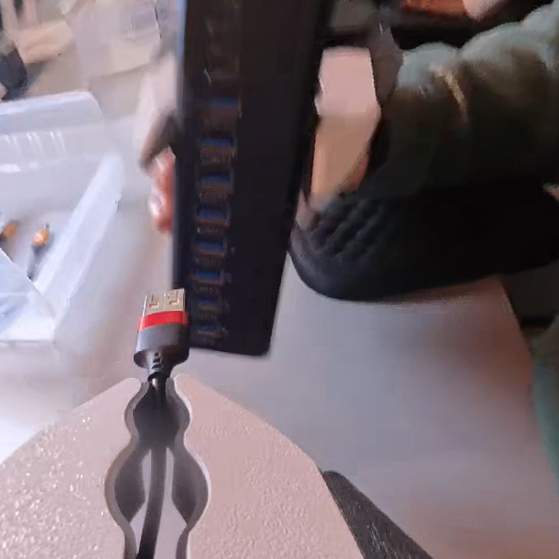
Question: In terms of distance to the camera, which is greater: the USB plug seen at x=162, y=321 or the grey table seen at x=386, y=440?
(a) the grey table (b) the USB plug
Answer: (a)

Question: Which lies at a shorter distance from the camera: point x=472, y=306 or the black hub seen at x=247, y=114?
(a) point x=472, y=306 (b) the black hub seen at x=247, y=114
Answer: (b)

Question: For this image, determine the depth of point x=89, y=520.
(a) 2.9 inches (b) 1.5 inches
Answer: (a)

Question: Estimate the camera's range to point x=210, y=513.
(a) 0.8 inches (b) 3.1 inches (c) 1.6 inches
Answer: (b)

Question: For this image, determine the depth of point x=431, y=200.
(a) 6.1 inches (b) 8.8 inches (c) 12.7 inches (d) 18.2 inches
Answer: (d)

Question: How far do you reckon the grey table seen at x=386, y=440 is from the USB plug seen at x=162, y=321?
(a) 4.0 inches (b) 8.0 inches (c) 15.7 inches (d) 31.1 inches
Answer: (b)

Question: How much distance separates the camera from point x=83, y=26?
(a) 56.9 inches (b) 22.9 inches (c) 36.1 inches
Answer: (c)

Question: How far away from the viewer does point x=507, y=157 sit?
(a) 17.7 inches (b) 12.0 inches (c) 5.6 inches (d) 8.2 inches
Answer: (a)

